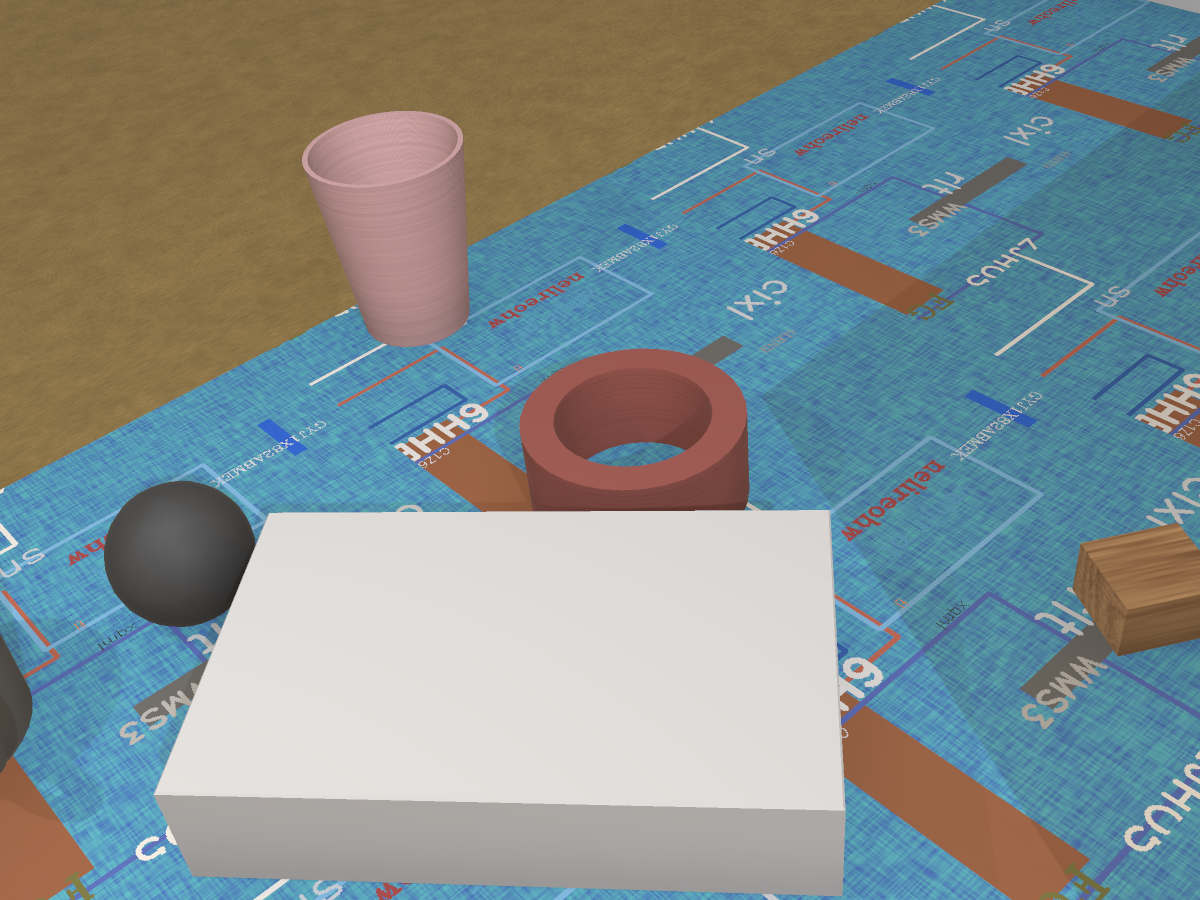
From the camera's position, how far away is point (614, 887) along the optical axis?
51.4 centimetres

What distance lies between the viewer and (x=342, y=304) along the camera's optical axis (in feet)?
8.366

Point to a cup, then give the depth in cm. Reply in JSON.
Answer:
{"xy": [397, 221], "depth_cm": 74.2}

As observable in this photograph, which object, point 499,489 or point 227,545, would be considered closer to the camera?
point 227,545

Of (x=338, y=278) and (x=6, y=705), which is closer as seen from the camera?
(x=6, y=705)

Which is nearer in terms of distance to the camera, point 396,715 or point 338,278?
point 396,715

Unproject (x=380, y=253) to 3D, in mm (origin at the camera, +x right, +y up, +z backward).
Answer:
(-120, 108, -757)

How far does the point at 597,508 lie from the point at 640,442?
9.8 centimetres

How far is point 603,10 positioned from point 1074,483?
307.5 centimetres

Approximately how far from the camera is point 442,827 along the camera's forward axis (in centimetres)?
50.0

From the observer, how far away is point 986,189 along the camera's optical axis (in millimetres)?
884

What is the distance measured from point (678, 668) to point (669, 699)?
0.051 ft

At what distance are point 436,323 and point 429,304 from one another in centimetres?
1.5

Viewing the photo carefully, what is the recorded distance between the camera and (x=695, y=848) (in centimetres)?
49.4

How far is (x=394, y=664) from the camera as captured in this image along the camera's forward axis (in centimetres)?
54.2

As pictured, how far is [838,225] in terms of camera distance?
2.844 feet

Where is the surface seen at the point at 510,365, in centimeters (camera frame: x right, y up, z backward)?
(-5.1, 4.8, -78.2)

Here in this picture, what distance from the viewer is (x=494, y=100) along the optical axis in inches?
124.56
